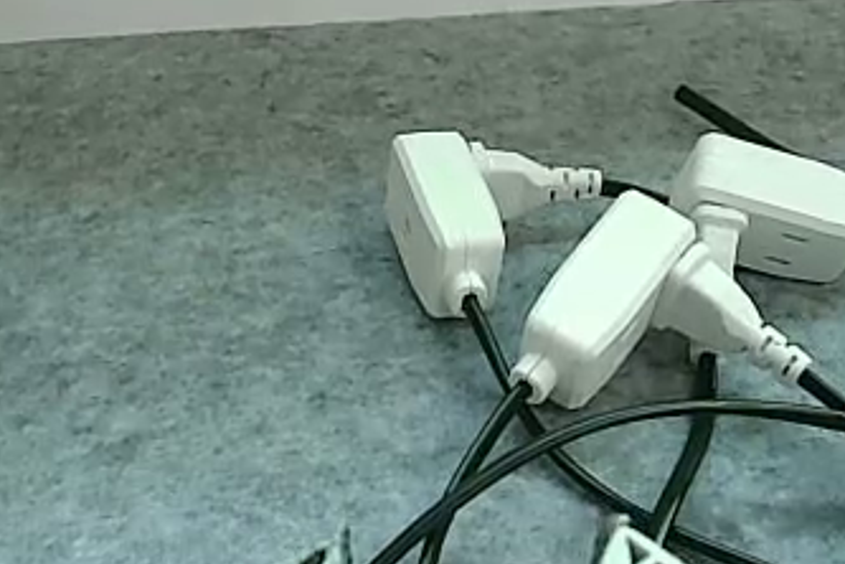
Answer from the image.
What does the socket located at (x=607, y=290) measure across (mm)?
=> ~27 mm
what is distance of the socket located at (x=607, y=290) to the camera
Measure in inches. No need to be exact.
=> ~11 in
